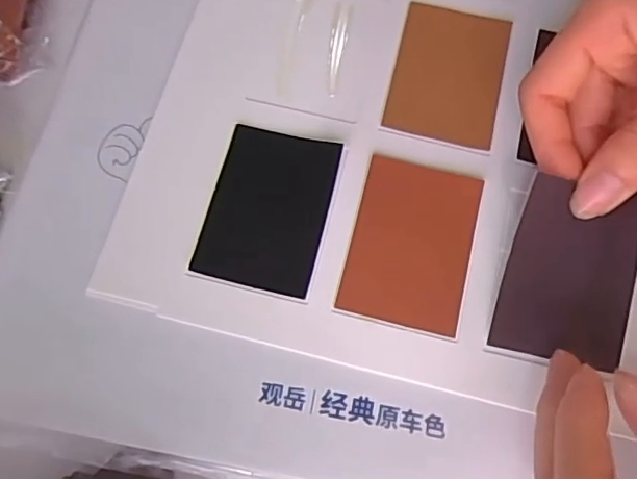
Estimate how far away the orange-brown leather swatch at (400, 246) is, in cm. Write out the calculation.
Opposite edges: (432, 167), (394, 324)
Actual size ≈ 6.5 cm
Size in the image = sqrt((432 - 394)^2 + (324 - 167)^2) = 162 px
Focal length ≈ 600 px
Depth = focal length * actual size / size in the image = 600 * 6.5 / 162 = 24.1 cm
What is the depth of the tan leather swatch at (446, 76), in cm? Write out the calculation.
Opposite edges: (461, 11), (434, 139)
Actual size ≈ 5.8 cm
Size in the image = sqrt((461 - 434)^2 + (139 - 11)^2) = 131 px
Depth = focal length * actual size / size in the image = 600 * 5.8 / 131 = 26.6 cm
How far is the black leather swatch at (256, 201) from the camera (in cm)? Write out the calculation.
Opposite edges: (288, 134), (248, 287)
Actual size ≈ 6.5 cm
Size in the image = sqrt((288 - 248)^2 + (287 - 134)^2) = 158 px
Depth = focal length * actual size / size in the image = 600 * 6.5 / 158 = 24.7 cm
